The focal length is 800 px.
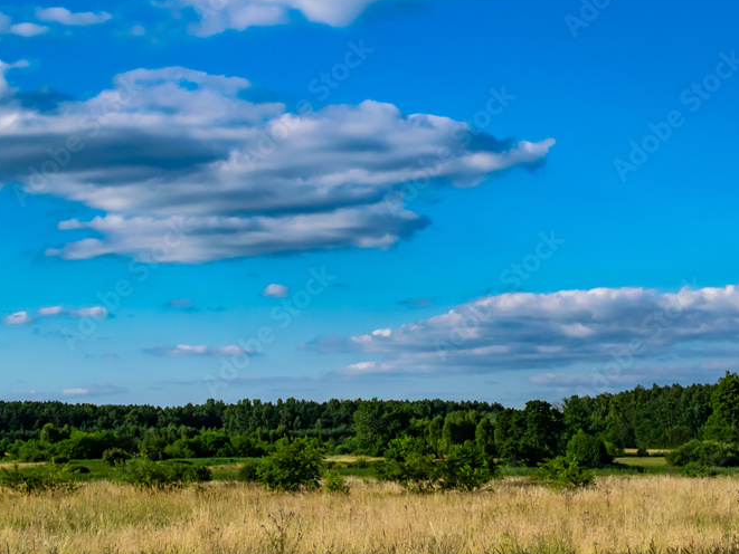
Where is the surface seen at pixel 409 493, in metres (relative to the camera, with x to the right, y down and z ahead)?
(1.25, 6.71, 24.76)

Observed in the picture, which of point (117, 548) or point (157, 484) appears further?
point (157, 484)

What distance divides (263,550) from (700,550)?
4.58 m

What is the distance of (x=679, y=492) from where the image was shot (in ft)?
76.3

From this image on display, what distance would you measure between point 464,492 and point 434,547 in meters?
16.9

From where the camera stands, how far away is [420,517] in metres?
14.2

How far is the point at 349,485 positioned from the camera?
28.6 m

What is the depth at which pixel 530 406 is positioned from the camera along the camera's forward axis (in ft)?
250

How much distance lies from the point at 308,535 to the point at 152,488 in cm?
1420

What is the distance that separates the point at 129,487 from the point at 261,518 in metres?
11.6

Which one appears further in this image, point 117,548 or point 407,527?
point 407,527

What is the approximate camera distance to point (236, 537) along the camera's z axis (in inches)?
399

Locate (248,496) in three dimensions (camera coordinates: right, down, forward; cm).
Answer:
(-333, 608, 2210)

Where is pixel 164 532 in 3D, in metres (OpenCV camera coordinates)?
(-2.97, 3.72, 11.65)

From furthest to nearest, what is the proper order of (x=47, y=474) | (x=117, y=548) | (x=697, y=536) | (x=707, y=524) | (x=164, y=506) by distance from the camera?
(x=47, y=474) → (x=164, y=506) → (x=707, y=524) → (x=697, y=536) → (x=117, y=548)

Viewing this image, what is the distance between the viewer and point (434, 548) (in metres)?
8.04

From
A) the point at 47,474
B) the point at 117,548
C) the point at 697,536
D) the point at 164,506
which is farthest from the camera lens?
the point at 47,474

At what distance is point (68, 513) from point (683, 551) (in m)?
13.6

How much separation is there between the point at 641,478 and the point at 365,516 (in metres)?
25.9

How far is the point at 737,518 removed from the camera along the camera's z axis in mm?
15241

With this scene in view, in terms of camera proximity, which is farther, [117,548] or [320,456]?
[320,456]

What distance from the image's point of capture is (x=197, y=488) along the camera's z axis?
953 inches

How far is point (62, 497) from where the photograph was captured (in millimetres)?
20865
